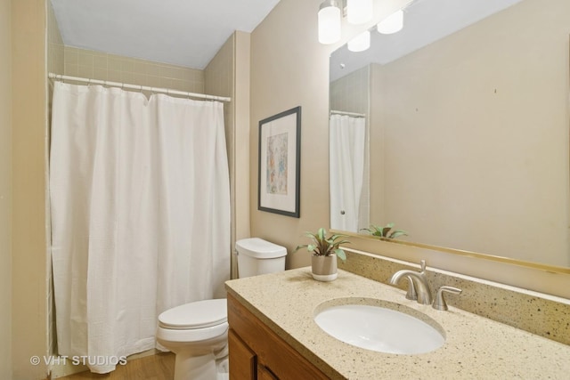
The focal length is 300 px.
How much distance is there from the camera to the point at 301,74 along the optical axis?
5.70 ft

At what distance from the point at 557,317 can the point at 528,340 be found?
0.09 meters

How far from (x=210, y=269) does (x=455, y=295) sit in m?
1.81

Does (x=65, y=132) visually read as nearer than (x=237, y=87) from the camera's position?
Yes

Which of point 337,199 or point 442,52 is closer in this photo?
point 442,52

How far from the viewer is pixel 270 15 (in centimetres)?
207

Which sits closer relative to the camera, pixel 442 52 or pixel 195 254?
pixel 442 52

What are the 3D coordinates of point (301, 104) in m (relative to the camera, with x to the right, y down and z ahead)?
(0.10, -0.50, 1.73)

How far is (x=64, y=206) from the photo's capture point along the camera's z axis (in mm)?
1922

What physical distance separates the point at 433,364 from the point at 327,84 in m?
1.29

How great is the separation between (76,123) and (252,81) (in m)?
1.26

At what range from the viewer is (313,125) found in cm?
164

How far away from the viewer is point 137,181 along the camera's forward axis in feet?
6.91

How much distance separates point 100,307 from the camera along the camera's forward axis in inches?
77.0

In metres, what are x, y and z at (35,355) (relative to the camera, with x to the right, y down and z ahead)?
(-1.50, 1.00, 1.78)

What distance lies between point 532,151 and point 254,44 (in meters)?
2.06

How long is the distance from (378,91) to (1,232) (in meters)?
2.01

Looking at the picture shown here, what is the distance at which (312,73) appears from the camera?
5.41 feet

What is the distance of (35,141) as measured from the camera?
5.82ft

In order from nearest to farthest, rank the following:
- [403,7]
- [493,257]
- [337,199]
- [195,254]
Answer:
[493,257] < [403,7] < [337,199] < [195,254]

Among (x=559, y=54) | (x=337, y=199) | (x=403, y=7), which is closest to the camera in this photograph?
(x=559, y=54)

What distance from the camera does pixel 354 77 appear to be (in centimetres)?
137

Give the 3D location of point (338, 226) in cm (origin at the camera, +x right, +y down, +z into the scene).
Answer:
(27, 18, 148)
